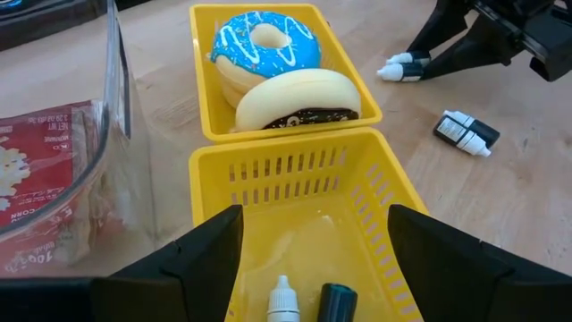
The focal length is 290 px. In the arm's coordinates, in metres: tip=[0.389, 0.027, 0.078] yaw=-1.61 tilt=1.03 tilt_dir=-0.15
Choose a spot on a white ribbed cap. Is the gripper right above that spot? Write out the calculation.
White ribbed cap: pixel (282, 302)
Spot straight below the gripper: (286, 273)
Offset right in the image ≈ -0.002 m
Offset up in the image ≈ -0.016 m
Image right, in the arm's axes = (cos(yaw), sin(yaw)) = (cos(-1.61), sin(-1.61)) = (-0.039, -0.999)
Image up, in the arm's axes = (-sin(yaw), cos(yaw)) = (0.999, -0.039)
Move = offset right * image right + offset up * image up = -0.002 * (-0.039, -0.999) + (-0.016) * (0.999, -0.039) = (-0.016, 0.003) m
New position = tip + move = (0.389, 0.027) + (-0.016, 0.003) = (0.373, 0.030) m
Length of the move = sqrt((-0.016)^2 + 0.003^2) = 0.016 m
Lined up (within 0.02 m)? 0.016 < 0.02, so yes
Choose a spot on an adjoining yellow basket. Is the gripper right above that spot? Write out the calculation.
Adjoining yellow basket: pixel (209, 14)
Spot straight below the gripper: (286, 273)
Offset right in the image ≈ -0.073 m
Offset up in the image ≈ 0.195 m
Image right, in the arm's axes = (cos(yaw), sin(yaw)) = (cos(-1.61), sin(-1.61)) = (-0.039, -0.999)
Image up, in the arm's axes = (-sin(yaw), cos(yaw)) = (0.999, -0.039)
Move = offset right * image right + offset up * image up = -0.073 * (-0.039, -0.999) + 0.195 * (0.999, -0.039) = (0.198, 0.065) m
New position = tip + move = (0.389, 0.027) + (0.198, 0.065) = (0.587, 0.092) m
Length of the move = sqrt(0.198^2 + 0.065^2) = 0.208 m
Lined up (within 0.02 m)? 0.208 >= 0.02, so no
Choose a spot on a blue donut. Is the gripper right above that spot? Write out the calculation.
Blue donut: pixel (266, 62)
Spot straight below the gripper: (286, 273)
Offset right in the image ≈ -0.023 m
Offset up in the image ≈ 0.124 m
Image right, in the arm's axes = (cos(yaw), sin(yaw)) = (cos(-1.61), sin(-1.61)) = (-0.039, -0.999)
Image up, in the arm's axes = (-sin(yaw), cos(yaw)) = (0.999, -0.039)
Move = offset right * image right + offset up * image up = -0.023 * (-0.039, -0.999) + 0.124 * (0.999, -0.039) = (0.125, 0.018) m
New position = tip + move = (0.389, 0.027) + (0.125, 0.018) = (0.514, 0.045) m
Length of the move = sqrt(0.125^2 + 0.018^2) = 0.126 m
Lined up (within 0.02 m)? 0.126 >= 0.02, so no
